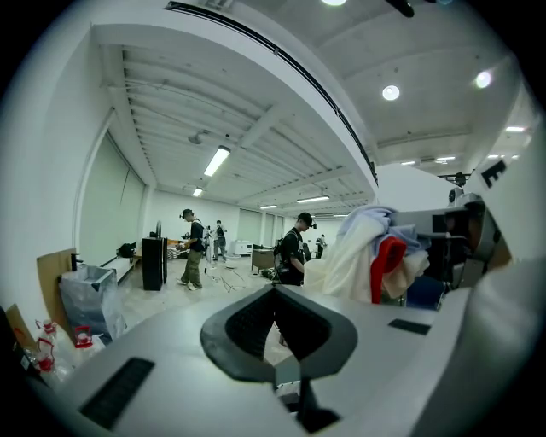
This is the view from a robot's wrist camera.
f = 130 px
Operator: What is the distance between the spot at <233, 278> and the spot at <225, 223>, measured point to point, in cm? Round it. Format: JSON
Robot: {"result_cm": 260}
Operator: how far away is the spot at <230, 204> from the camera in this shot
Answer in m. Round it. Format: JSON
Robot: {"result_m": 5.51}
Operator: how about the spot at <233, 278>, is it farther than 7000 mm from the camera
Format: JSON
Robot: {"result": false}
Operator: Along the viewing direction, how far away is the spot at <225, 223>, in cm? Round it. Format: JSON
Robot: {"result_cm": 537}
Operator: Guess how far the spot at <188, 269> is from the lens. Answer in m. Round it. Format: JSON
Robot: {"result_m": 2.46}
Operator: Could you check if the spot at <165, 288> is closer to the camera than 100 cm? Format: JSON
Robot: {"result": false}
